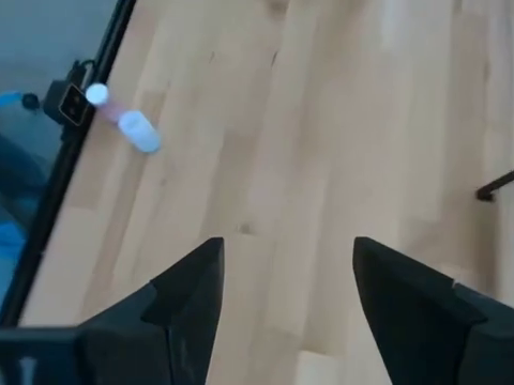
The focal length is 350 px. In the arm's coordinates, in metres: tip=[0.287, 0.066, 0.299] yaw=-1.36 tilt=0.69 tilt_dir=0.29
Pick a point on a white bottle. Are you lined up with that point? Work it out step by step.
White bottle: at (134, 126)
Where the gripper would land if lowered straight down: (281, 294)
Gap right in the picture ~ -0.167 m
Gap up in the picture ~ 0.186 m
Picture right, in the arm's axes = (cos(yaw), sin(yaw)) = (cos(-1.36), sin(-1.36)) = (0.209, -0.978)
Picture up, in the arm's axes = (-sin(yaw), cos(yaw)) = (0.978, 0.209)
Move = gap right * picture right + gap up * picture up = -0.167 * (0.209, -0.978) + 0.186 * (0.978, 0.209) = (0.147, 0.202) m
Target = tip + move = (0.287, 0.066) + (0.147, 0.202) = (0.434, 0.268) m
Length of the move = sqrt(0.147**2 + 0.202**2) = 0.250 m
Lined up (within 0.02 m)? 0.250 >= 0.02, so no
